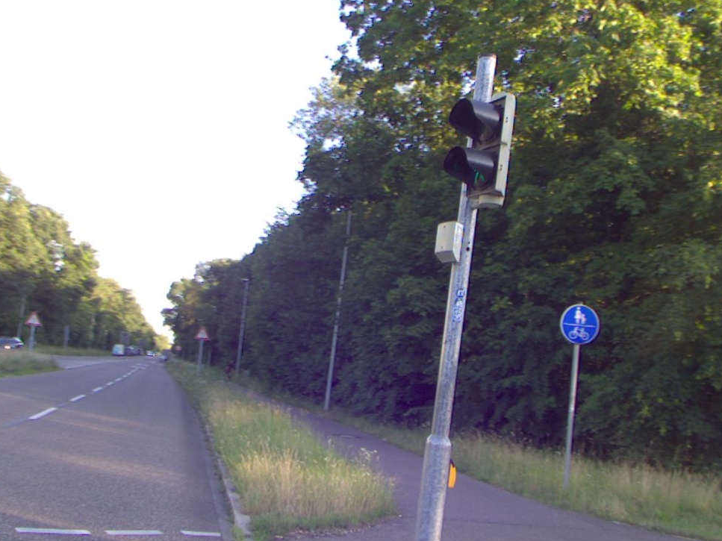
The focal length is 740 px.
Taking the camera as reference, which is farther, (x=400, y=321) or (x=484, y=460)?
(x=400, y=321)

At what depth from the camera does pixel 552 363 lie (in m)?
18.8

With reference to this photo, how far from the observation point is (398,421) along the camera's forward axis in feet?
77.8

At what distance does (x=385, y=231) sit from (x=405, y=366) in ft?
19.7

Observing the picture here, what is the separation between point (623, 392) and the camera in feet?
55.4

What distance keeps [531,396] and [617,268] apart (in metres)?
3.58

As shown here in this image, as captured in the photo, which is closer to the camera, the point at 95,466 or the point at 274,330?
the point at 95,466

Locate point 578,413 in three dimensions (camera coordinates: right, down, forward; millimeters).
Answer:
(5849, 3763, 20306)

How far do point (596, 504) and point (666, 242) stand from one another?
9.29 metres

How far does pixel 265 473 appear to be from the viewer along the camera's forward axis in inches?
338

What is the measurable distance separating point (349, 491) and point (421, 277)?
1756 cm

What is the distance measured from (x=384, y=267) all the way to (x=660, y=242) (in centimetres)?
753

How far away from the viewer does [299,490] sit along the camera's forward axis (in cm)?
800

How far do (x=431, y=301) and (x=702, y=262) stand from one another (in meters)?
7.75

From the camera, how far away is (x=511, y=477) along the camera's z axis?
12.4 meters

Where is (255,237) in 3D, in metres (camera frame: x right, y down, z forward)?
(-9.77, -2.85, 67.98)

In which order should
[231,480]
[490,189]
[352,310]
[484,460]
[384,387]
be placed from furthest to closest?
[352,310] > [384,387] > [484,460] > [231,480] > [490,189]

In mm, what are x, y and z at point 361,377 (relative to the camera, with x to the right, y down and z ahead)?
(25, 3470, 24634)

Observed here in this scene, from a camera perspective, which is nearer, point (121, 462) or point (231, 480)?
point (231, 480)

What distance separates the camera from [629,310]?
19.0 m

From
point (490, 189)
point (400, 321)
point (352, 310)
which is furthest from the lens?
point (352, 310)

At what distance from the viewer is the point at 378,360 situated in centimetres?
2414

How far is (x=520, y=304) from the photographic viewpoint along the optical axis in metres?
20.9
